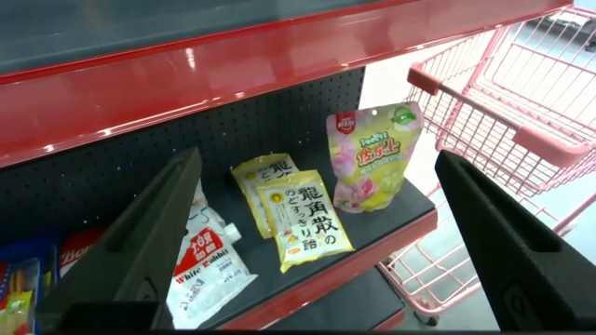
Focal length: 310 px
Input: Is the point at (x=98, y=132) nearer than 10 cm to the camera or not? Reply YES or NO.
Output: NO
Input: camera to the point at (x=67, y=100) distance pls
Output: approximately 15.6 cm
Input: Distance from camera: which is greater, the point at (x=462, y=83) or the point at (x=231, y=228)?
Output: the point at (x=462, y=83)
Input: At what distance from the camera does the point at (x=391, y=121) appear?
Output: approximately 51.6 cm
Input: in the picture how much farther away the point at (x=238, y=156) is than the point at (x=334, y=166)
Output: approximately 12.8 cm
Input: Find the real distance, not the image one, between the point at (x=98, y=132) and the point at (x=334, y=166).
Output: approximately 40.4 cm
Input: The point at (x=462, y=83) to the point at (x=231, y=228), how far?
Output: approximately 69.4 cm
